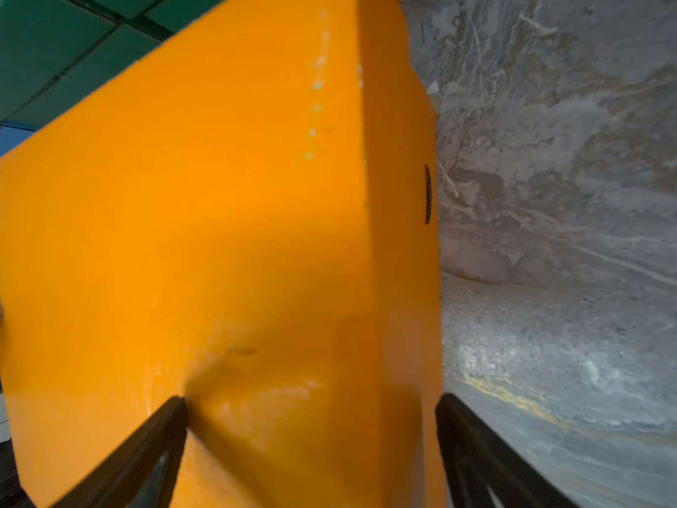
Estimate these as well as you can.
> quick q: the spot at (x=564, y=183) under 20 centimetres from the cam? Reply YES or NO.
YES
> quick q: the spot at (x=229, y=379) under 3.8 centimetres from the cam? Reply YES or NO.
NO
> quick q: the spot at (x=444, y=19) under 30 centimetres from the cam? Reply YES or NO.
YES
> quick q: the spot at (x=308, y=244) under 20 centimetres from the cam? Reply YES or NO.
YES
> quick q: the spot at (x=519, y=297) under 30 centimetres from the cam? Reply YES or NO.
YES
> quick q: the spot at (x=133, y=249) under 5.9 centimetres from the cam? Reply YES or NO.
NO
